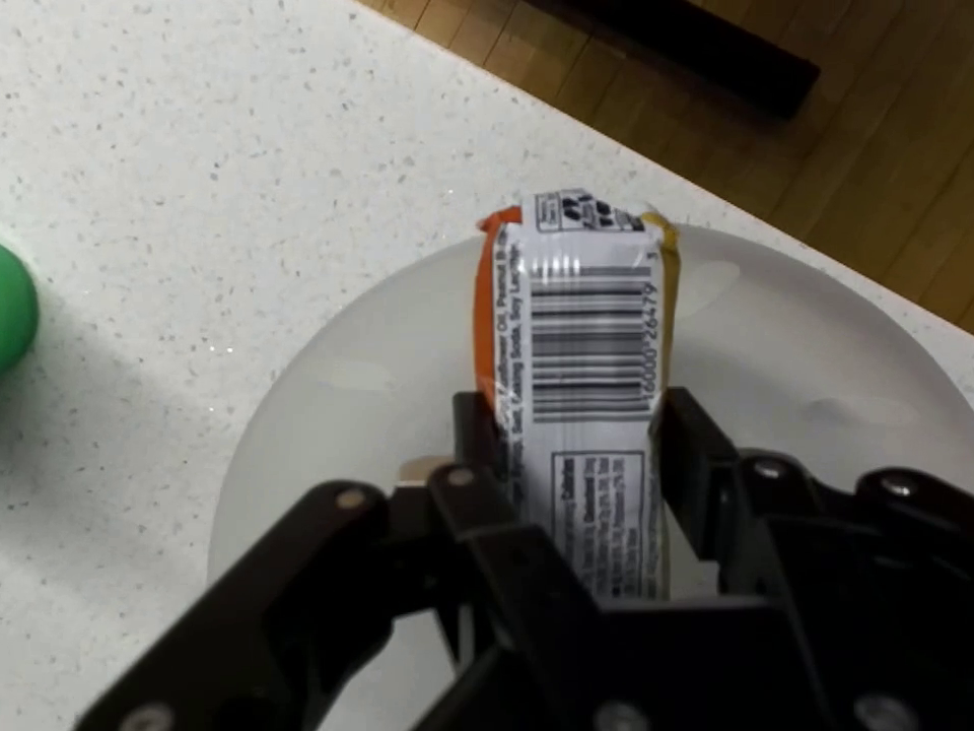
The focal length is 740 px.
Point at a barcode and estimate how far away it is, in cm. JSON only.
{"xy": [590, 306], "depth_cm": 15.7}
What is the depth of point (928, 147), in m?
1.01
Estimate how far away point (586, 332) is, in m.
0.16
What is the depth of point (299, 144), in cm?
26.8
